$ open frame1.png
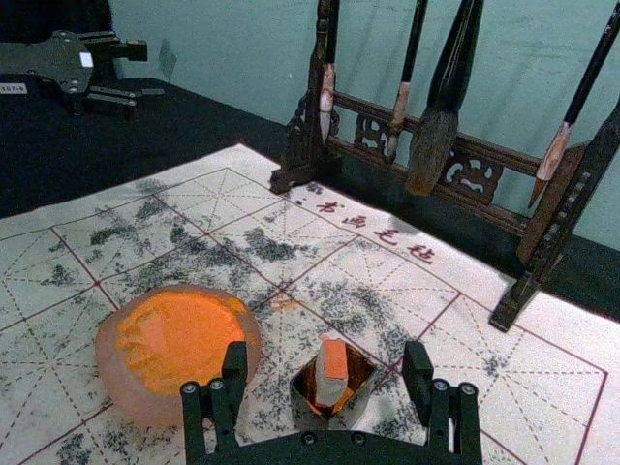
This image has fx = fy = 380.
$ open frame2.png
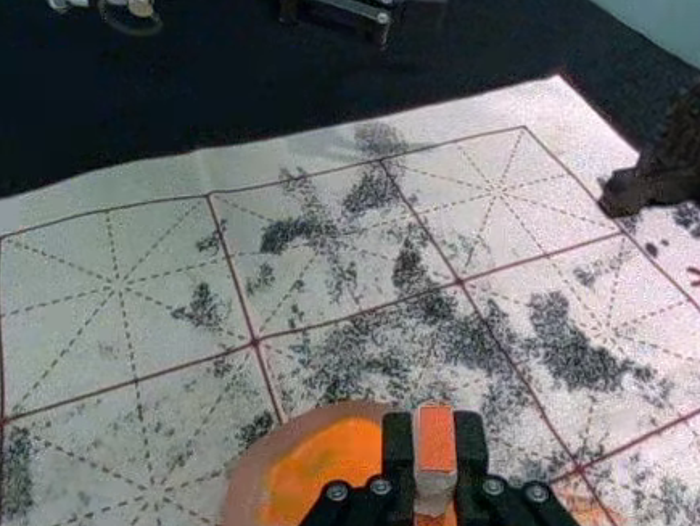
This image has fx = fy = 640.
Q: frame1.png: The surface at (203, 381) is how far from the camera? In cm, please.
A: The surface at (203, 381) has a depth from the camera of 20.7cm.
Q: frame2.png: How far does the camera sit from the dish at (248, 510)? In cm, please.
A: The scene depth at the dish at (248, 510) is 21.5cm.
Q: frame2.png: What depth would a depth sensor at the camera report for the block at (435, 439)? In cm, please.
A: The camera is separated from the block at (435, 439) by 15.3cm.
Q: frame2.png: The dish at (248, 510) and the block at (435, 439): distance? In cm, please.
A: distance from the dish at (248, 510) to the block at (435, 439) is roughly 9.0cm
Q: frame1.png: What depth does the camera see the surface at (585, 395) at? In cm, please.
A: Along the camera's viewing axis, the surface at (585, 395) is 22.9cm out.
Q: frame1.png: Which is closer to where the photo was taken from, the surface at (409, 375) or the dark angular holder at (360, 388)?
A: Between the surface at (409, 375) and the dark angular holder at (360, 388), the one that comes first in depth is the surface at (409, 375).
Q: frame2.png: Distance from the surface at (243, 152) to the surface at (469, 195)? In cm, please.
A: The distance of the surface at (469, 195) from the surface at (243, 152) is about 13.0cm.
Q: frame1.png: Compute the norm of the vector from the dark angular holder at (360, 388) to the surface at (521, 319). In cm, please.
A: The Euclidean distance from the dark angular holder at (360, 388) to the surface at (521, 319) measures 16.4cm.
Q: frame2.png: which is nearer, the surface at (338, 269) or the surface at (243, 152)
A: Between the surface at (338, 269) and the surface at (243, 152), the one closer to the camera is the surface at (338, 269).
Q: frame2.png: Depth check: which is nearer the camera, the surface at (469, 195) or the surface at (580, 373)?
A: In the depth comparison of the surface at (469, 195) and the surface at (580, 373), the closer one is the surface at (580, 373).
